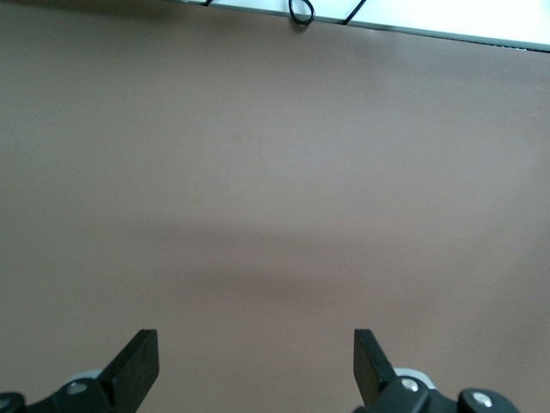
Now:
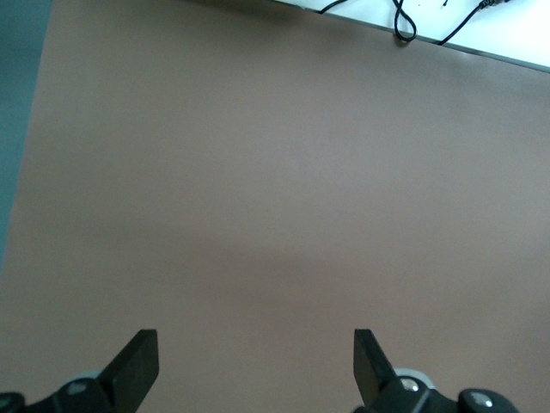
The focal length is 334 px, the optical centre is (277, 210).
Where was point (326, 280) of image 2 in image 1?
[250, 299]
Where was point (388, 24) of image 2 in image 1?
[283, 8]
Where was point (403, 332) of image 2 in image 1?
[342, 346]
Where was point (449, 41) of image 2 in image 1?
[353, 19]
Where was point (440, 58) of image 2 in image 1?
[345, 38]
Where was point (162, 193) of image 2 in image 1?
[57, 226]
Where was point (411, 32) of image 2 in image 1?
[308, 13]
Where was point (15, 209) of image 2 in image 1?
out of view
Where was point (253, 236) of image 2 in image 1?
[162, 261]
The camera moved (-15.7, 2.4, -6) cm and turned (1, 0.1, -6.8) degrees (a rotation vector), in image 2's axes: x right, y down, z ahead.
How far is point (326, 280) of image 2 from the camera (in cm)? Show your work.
Same point in image 1: (250, 299)
Lens distortion: small
With the camera's turn undone = (250, 299) rotated by (-1, -0.1, 6.8) degrees = (239, 301)
Parallax in x = 239 - 326 = -87 px
Pixels from centre = 239 - 277 = -38 px
Depth = (focal length * move right - pixels from centre * move ahead) / parallax = (334 * (-15.7) - (-38) * (-6)) / (-87) = (-5243.8 - 228) / (-87) = -5471.8 / (-87) = 62.9 cm
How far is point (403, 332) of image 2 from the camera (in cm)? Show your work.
Same point in image 1: (342, 346)
Lens distortion: small
With the camera's turn undone = (342, 346) rotated by (-1, -0.1, 6.8) degrees = (325, 360)
Parallax in x = 325 - 403 = -78 px
Pixels from centre = 325 - 277 = 48 px
Depth = (focal length * move right - pixels from centre * move ahead) / parallax = (334 * (-15.7) - 48 * (-6)) / (-78) = (-5243.8 - (-288)) / (-78) = -4955.8 / (-78) = 63.5 cm
